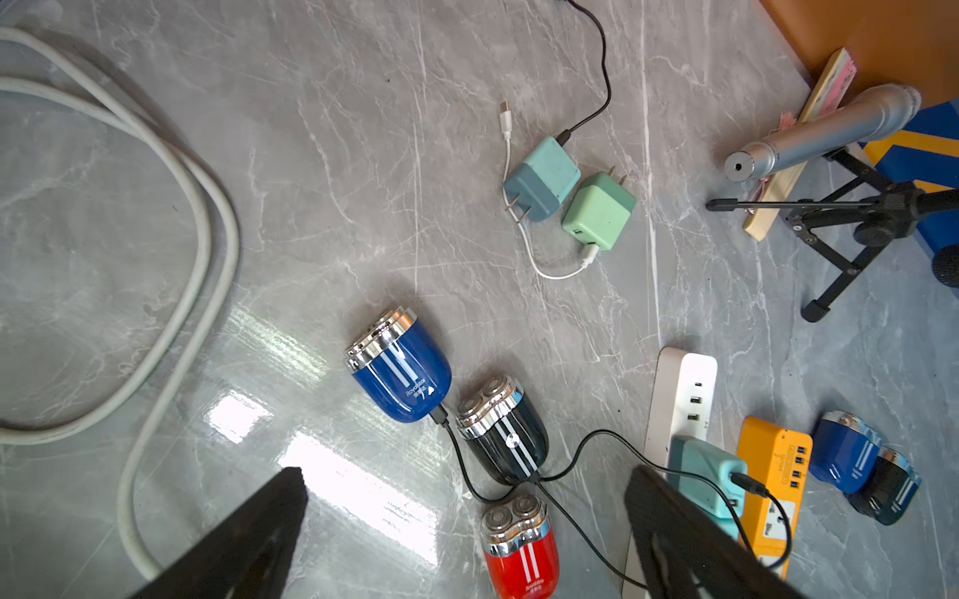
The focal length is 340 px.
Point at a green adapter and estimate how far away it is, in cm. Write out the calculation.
Location: (601, 208)
Endpoints: (576, 193), (627, 220)
Size in pixels = √((627 − 576)² + (220 − 193)²) = 58 px
True size ≈ 4.6 cm
Depth = focal length × true size ÷ size in pixels = 340 × 4.6 ÷ 58 = 27.0 cm
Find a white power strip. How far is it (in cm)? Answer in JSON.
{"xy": [684, 385], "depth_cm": 28.8}
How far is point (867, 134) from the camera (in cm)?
32.7
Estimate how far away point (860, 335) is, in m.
0.381
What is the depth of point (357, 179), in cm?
24.3
